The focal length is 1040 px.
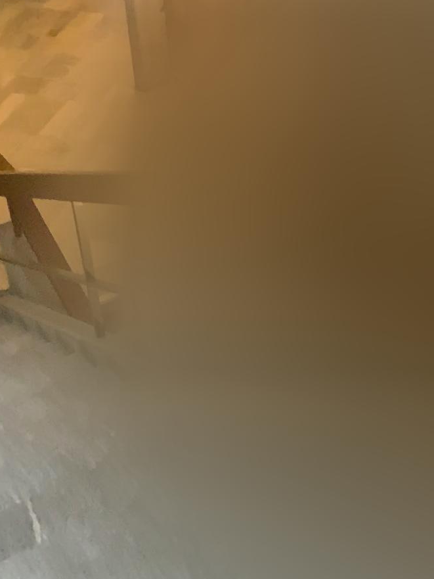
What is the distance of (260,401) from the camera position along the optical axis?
348 centimetres

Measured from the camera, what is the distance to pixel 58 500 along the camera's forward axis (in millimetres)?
3271

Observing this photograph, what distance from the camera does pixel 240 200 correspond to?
8.62 feet

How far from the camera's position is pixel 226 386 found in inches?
144

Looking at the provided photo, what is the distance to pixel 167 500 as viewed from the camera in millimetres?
3053

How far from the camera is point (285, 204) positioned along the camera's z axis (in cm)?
250

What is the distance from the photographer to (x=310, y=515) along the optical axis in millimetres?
2739

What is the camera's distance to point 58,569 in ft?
9.23

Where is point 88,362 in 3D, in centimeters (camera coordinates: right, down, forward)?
(-56, 32, 456)

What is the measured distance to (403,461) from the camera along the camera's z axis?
2616 mm
